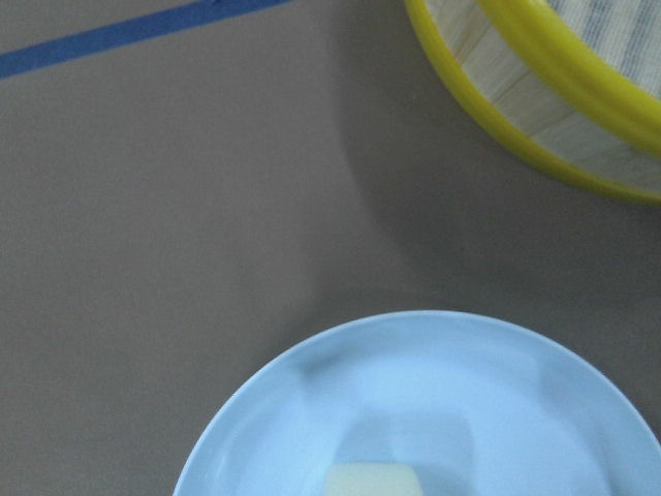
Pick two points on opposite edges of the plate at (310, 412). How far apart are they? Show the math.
Real size ≈ 13.9 cm
Edges: (225, 403), (631, 403)
Size in the image = 631 - 225 = 406 px
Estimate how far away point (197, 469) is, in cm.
16.7
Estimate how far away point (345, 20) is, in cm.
18.8
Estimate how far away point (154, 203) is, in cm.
18.7
